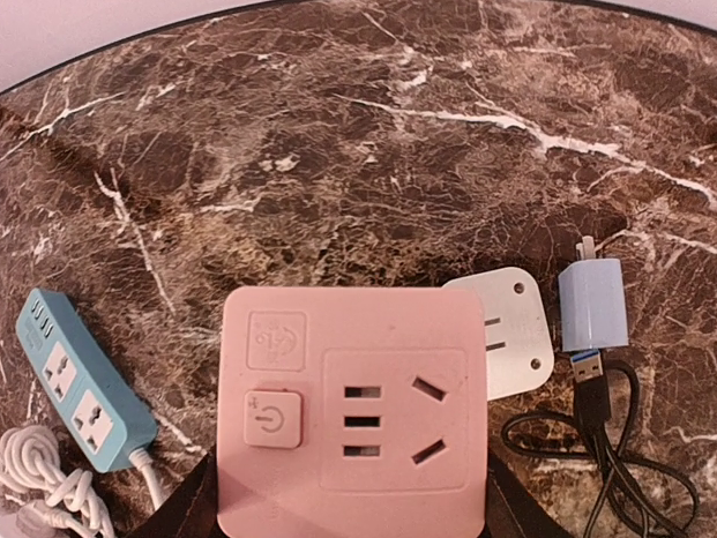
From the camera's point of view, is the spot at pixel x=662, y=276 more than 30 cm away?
no
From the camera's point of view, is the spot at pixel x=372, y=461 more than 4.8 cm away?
yes
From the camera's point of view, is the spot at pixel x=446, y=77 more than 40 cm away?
no
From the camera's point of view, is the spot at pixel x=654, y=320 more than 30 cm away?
no
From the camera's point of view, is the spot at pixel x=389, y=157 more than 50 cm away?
no
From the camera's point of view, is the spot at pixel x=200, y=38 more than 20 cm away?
yes
